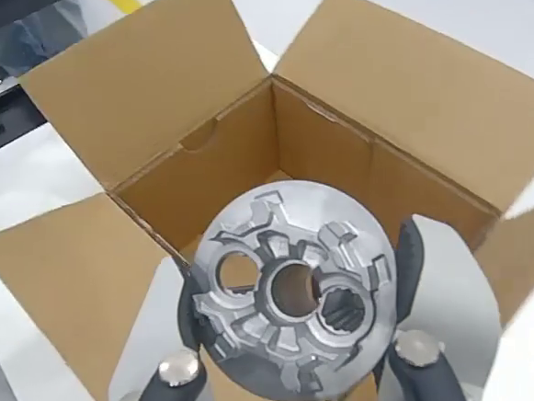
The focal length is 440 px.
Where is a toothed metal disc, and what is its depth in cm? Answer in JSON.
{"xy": [308, 324], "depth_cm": 9.9}
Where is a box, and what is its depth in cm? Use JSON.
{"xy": [169, 104], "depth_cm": 45.2}
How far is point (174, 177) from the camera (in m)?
0.486
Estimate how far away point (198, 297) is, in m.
0.109
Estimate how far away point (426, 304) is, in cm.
9.0
